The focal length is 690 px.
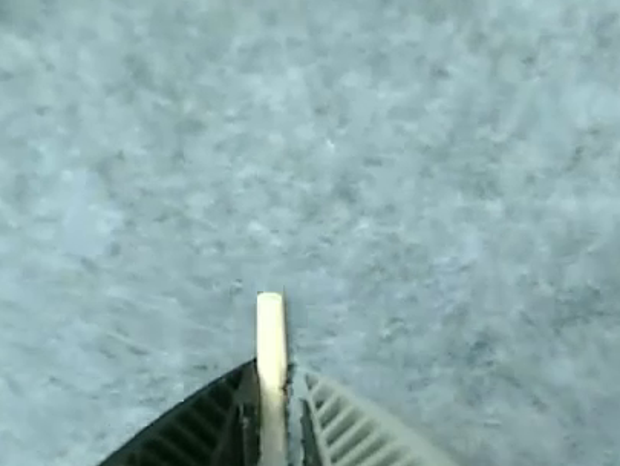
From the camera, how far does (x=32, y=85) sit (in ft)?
0.35

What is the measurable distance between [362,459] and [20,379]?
6.3cm

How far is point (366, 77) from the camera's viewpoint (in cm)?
10.5

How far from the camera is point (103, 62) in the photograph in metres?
0.10

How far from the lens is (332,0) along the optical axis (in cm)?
10.2

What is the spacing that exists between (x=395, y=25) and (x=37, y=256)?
0.222 feet

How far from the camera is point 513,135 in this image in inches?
4.22

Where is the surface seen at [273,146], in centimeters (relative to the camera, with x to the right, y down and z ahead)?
(-0.6, -1.3, 10.8)

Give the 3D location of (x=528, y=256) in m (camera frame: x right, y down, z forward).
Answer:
(0.036, 0.004, 0.113)

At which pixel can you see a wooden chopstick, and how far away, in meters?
(271, 322), 0.116 meters

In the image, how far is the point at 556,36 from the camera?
103 millimetres

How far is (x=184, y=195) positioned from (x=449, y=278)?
0.149 ft

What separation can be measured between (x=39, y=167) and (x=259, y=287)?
0.130ft

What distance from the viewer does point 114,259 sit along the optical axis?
0.11m

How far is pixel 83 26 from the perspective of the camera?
0.10 meters
